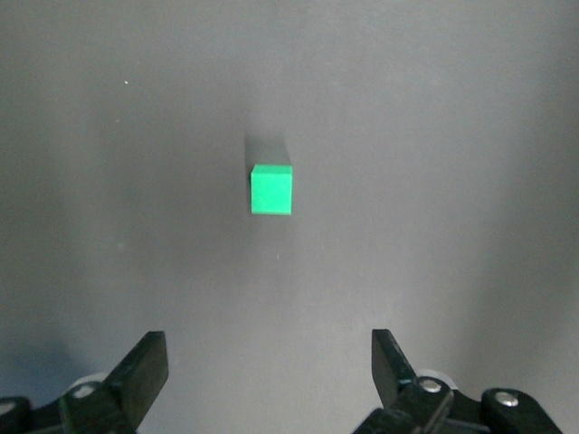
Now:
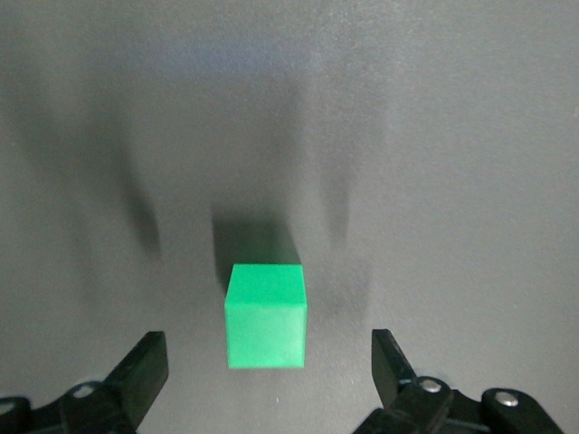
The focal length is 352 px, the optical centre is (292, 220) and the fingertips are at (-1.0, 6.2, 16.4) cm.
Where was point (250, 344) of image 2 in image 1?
[263, 197]
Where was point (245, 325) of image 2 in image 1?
[260, 185]
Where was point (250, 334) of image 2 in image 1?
[263, 191]
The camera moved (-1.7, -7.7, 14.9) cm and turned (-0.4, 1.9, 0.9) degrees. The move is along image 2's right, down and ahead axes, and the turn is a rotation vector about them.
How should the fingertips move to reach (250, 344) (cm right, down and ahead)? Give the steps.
Same point in image 1: (263, 197)
Lens distortion: small
Corrected for the turn = (263, 197) rotated by (0.4, -1.9, -0.9) degrees = (251, 195)
Shift in y = 195 - 344 = -149 px
Pixels from centre = 195 - 220 = -25 px
Depth = (focal length * move down - pixels from centre * move ahead) / shift = (352 * (-7.7) - (-25) * 14.9) / (-149) = (-2710.4 - (-372.5)) / (-149) = -2337.9 / (-149) = 15.7 cm
Right of the camera = (x - centre x) * depth / focal length = (250 - 292) * 15.7 / 352 = -1.9 cm
Down from the camera = (y - centre y) * depth / focal length = (344 - 220) * 15.7 / 352 = 5.5 cm
Offset = (right, down, depth) - fingertips = (-1.9, 5.5, 15.7) - (-1.0, 6.2, 16.4) = (-0.9, -0.7, -0.7) cm
Between the fingers? yes
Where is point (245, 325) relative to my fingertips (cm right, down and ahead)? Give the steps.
Same point in image 1: (260, 185)
Lens distortion: small
Corrected for the turn = (260, 185) rotated by (0.4, -1.9, -0.9) degrees = (248, 183)
Shift in y = 183 - 325 = -142 px
Pixels from centre = 183 - 220 = -37 px
Depth = (focal length * move down - pixels from centre * move ahead) / shift = (352 * (-7.7) - (-37) * 14.9) / (-142) = (-2710.4 - (-551.3)) / (-142) = -2159.1 / (-142) = 15.2 cm
Right of the camera = (x - centre x) * depth / focal length = (245 - 292) * 15.2 / 352 = -2.0 cm
Down from the camera = (y - centre y) * depth / focal length = (325 - 220) * 15.2 / 352 = 4.5 cm
Offset = (right, down, depth) - fingertips = (-2.0, 4.5, 15.2) - (-1.0, 6.2, 16.4) = (-1.0, -1.7, -1.2) cm
Between the fingers? maybe
